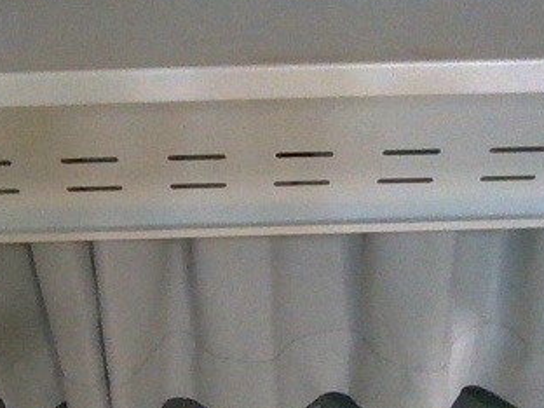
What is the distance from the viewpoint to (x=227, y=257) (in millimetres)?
686

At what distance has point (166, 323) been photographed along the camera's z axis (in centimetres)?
71.9

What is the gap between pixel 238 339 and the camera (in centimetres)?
71.5

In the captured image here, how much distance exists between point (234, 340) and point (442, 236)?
0.233 metres

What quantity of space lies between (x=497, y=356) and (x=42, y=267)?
0.458 meters

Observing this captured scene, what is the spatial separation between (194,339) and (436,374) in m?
0.251

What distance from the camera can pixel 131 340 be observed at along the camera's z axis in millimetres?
687

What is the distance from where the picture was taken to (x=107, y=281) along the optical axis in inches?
25.36

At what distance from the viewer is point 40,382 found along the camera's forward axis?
0.756m

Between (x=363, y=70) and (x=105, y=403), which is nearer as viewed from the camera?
(x=363, y=70)

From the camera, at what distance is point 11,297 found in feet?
2.294

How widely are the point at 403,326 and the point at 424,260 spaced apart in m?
0.073

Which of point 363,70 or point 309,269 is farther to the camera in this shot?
point 309,269

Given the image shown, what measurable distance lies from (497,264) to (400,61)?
42.3cm

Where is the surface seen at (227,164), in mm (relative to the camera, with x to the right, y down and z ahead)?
(-33, -28, 510)

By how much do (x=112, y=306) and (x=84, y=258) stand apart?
0.053 metres

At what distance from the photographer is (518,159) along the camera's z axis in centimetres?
57.3

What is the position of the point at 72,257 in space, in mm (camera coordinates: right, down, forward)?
(-189, 50, 641)

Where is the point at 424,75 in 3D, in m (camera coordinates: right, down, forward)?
(0.089, -0.075, 0.427)

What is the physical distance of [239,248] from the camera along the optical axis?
691 millimetres
